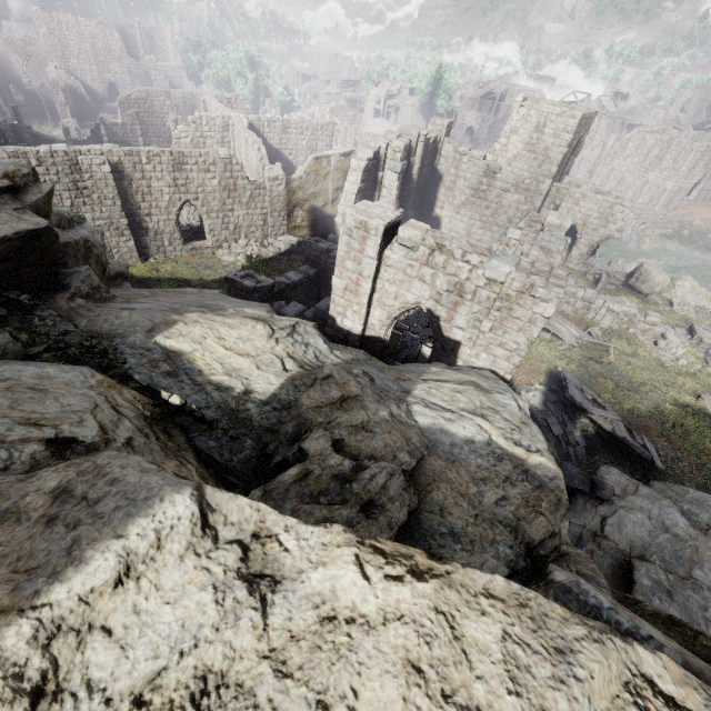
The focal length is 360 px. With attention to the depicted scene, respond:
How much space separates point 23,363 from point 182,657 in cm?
441

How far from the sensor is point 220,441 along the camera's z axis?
4.54m

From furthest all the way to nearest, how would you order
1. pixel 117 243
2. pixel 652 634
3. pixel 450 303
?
pixel 117 243
pixel 450 303
pixel 652 634

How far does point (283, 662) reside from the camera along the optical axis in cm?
151

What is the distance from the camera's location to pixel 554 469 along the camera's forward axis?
4891 mm

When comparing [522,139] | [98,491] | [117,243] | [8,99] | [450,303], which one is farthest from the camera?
[8,99]

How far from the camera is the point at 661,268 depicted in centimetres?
3575

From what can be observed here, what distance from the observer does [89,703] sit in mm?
1287

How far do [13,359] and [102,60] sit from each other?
268 feet

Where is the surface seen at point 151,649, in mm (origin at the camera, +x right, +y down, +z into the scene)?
(-818, 1179, 1427)

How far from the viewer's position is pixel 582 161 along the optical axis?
5088cm

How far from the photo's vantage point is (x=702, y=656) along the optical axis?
501 cm

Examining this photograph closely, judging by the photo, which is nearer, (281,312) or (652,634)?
(652,634)

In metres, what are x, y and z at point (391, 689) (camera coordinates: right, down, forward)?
(0.15, 1.40, 1.49)

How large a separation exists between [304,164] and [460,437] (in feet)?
81.4

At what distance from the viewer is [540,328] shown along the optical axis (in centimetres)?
880

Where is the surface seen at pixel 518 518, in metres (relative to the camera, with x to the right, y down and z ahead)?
(2.00, 2.00, 4.37)

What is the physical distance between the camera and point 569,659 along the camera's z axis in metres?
1.72

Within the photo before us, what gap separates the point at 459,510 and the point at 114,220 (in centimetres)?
2490

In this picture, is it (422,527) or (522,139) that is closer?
(422,527)

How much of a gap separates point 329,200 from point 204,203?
29.0 ft

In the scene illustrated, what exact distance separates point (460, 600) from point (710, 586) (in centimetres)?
1175

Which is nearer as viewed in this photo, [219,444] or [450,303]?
[219,444]
